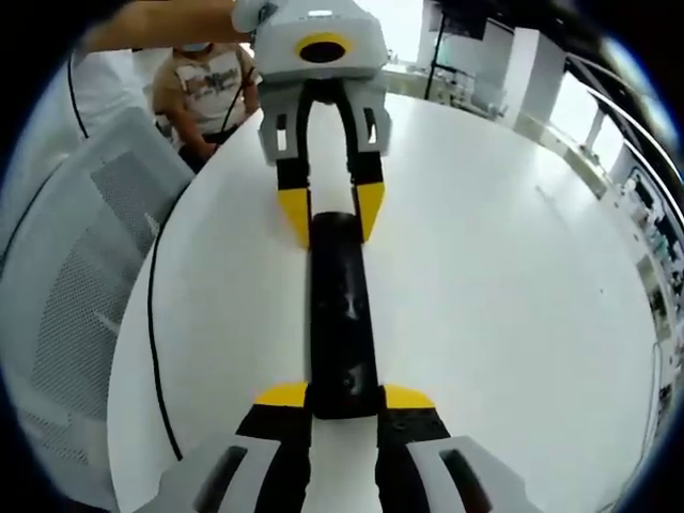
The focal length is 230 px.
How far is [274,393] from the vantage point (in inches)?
3.46

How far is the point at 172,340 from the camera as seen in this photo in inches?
5.27

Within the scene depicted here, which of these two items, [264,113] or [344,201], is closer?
[264,113]

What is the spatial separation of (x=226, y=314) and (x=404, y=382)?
134mm

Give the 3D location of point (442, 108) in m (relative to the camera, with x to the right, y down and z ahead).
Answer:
(0.298, -0.494, 0.499)

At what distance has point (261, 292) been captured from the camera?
16.1 cm

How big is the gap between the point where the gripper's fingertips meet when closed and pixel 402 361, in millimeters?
30

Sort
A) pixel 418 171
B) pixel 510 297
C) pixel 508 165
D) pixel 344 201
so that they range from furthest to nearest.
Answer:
pixel 508 165
pixel 418 171
pixel 344 201
pixel 510 297

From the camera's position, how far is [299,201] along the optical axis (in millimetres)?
152

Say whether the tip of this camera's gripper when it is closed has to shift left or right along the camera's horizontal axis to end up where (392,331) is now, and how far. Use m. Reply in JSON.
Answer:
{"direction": "right", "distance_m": 0.022}

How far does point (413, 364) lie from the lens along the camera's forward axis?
0.138m

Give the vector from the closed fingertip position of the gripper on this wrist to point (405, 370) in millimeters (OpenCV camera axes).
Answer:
(29, 10, 8)

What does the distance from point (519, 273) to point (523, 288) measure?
0.018 metres

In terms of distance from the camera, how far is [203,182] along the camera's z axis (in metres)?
0.239

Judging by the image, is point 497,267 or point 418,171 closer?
point 497,267

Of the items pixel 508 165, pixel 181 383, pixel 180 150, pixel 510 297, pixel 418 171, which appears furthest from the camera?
pixel 180 150

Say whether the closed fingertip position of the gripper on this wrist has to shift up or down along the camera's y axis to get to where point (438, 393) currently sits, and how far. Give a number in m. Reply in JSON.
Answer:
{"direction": "down", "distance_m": 0.027}

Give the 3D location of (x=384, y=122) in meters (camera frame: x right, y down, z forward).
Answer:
(0.028, -0.105, 0.131)

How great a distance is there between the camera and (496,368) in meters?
0.134

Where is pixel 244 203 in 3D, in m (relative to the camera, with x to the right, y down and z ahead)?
(-0.105, -0.072, 0.213)

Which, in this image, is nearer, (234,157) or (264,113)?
(264,113)

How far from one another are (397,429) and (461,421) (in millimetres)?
94

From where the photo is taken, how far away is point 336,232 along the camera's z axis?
17.0 centimetres

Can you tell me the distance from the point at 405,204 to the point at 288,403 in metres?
0.205

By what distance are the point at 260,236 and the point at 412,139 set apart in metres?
0.296

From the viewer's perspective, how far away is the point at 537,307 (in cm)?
16.2

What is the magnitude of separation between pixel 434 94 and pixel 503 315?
2.182 m
